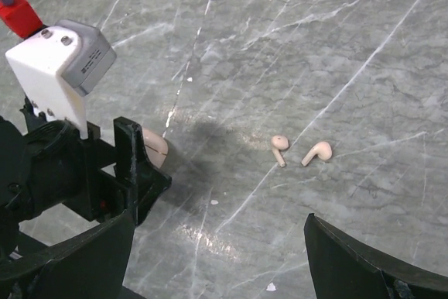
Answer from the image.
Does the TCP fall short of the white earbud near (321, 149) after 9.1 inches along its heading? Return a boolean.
False
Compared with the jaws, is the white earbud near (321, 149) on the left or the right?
Right
